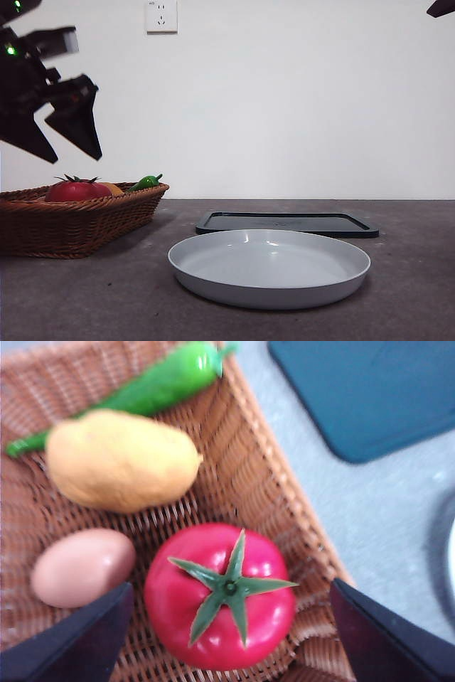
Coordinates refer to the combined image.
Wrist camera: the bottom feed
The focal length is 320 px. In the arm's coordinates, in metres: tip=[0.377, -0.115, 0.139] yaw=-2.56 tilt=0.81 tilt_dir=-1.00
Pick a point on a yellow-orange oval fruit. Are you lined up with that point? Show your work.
Yellow-orange oval fruit: at (120, 460)
Where the gripper would land if lowered straight down: (234, 604)
Error right in the image ≈ -0.067 m
Error up in the image ≈ 0.085 m
Image right, in the arm's axes = (cos(yaw), sin(yaw)) = (cos(-2.56), sin(-2.56)) = (-0.836, -0.549)
Image up, in the arm's axes = (-sin(yaw), cos(yaw)) = (0.549, -0.836)
Move = error right * image right + error up * image up = -0.067 * (-0.836, -0.549) + 0.085 * (0.549, -0.836) = (0.103, -0.034) m
Target = tip + move = (0.377, -0.115) + (0.103, -0.034) = (0.480, -0.149) m
Length of the move = sqrt(0.103^2 + (-0.034)^2) = 0.108 m
Lined up (within 0.02 m)? 0.108 >= 0.02, so no
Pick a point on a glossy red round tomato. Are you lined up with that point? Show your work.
Glossy red round tomato: at (221, 597)
Where the gripper would land if lowered straight down: (234, 604)
Error right in the image ≈ -0.007 m
Error up in the image ≈ 0.004 m
Image right, in the arm's axes = (cos(yaw), sin(yaw)) = (cos(-2.56), sin(-2.56)) = (-0.836, -0.549)
Image up, in the arm's axes = (-sin(yaw), cos(yaw)) = (0.549, -0.836)
Move = error right * image right + error up * image up = -0.007 * (-0.836, -0.549) + 0.004 * (0.549, -0.836) = (0.008, 0.000) m
Target = tip + move = (0.377, -0.115) + (0.008, 0.000) = (0.385, -0.115) m
Length of the move = sqrt(0.008^2 + 0.000^2) = 0.008 m
Lined up (within 0.02 m)? 0.008 < 0.02, so yes
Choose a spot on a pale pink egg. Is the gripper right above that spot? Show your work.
Pale pink egg: at (81, 567)
Where the gripper would land if lowered straight down: (234, 604)
Error right in the image ≈ -0.089 m
Error up in the image ≈ 0.027 m
Image right, in the arm's axes = (cos(yaw), sin(yaw)) = (cos(-2.56), sin(-2.56)) = (-0.836, -0.549)
Image up, in the arm's axes = (-sin(yaw), cos(yaw)) = (0.549, -0.836)
Move = error right * image right + error up * image up = -0.089 * (-0.836, -0.549) + 0.027 * (0.549, -0.836) = (0.089, 0.026) m
Target = tip + move = (0.377, -0.115) + (0.089, 0.026) = (0.466, -0.089) m
Length of the move = sqrt(0.089^2 + 0.026^2) = 0.093 m
Lined up (within 0.02 m)? 0.093 >= 0.02, so no
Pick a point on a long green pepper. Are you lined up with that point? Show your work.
Long green pepper: at (153, 387)
Where the gripper would land if lowered straight down: (234, 604)
Error right in the image ≈ -0.056 m
Error up in the image ≈ 0.152 m
Image right, in the arm's axes = (cos(yaw), sin(yaw)) = (cos(-2.56), sin(-2.56)) = (-0.836, -0.549)
Image up, in the arm's axes = (-sin(yaw), cos(yaw)) = (0.549, -0.836)
Move = error right * image right + error up * image up = -0.056 * (-0.836, -0.549) + 0.152 * (0.549, -0.836) = (0.130, -0.096) m
Target = tip + move = (0.377, -0.115) + (0.130, -0.096) = (0.507, -0.211) m
Length of the move = sqrt(0.130^2 + (-0.096)^2) = 0.162 m
Lined up (within 0.02 m)? 0.162 >= 0.02, so no
